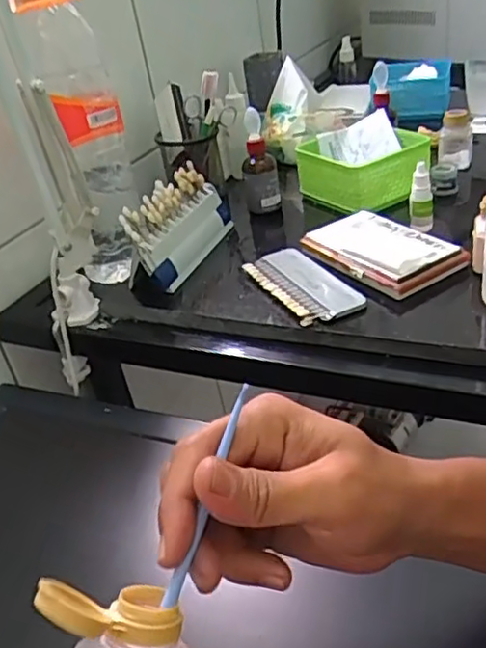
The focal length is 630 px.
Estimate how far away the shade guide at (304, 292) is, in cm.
63.2
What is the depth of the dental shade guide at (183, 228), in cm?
70.4
